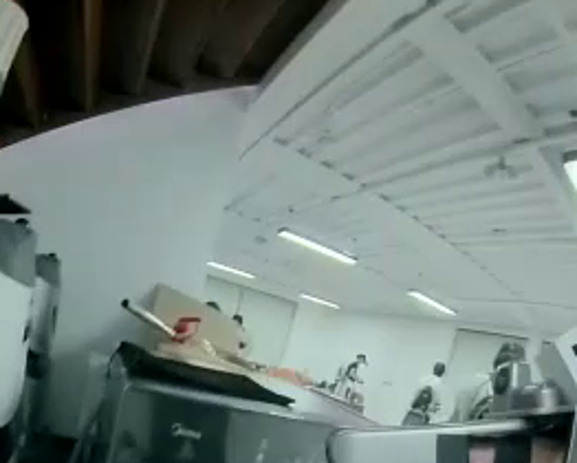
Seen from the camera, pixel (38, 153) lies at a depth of 153 centimeters.
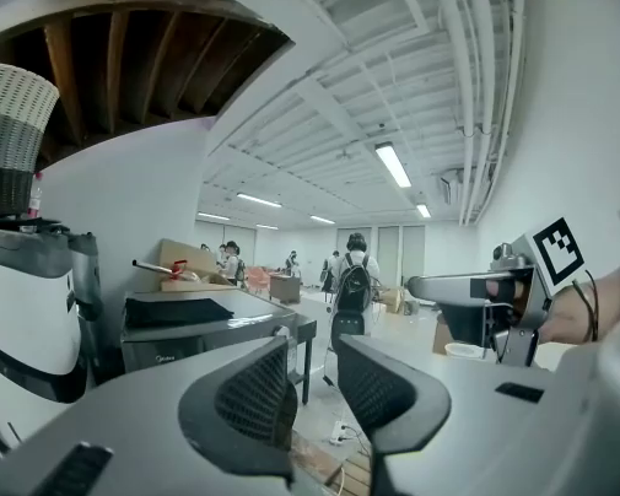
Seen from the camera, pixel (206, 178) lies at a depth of 357 centimeters.
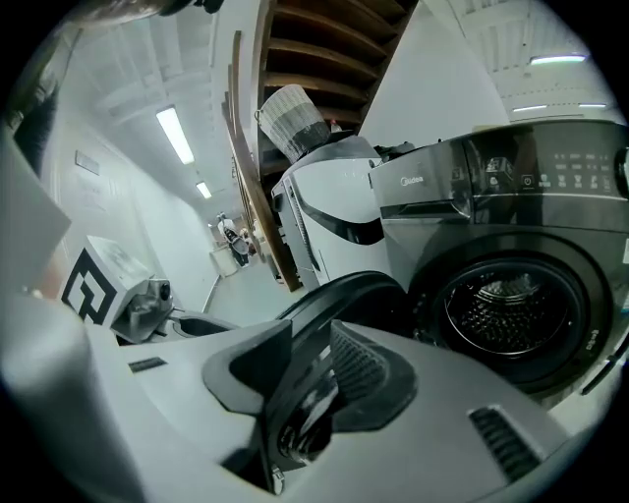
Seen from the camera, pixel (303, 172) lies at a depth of 65 centimeters.
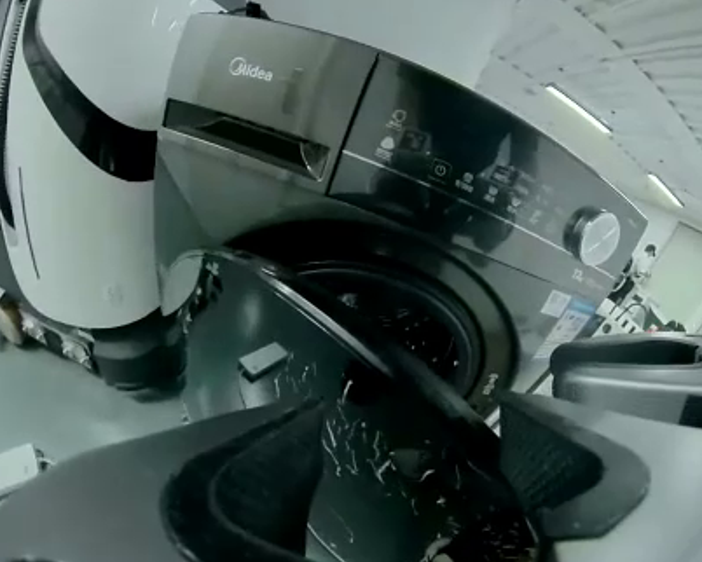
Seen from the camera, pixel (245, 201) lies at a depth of 25 centimeters.
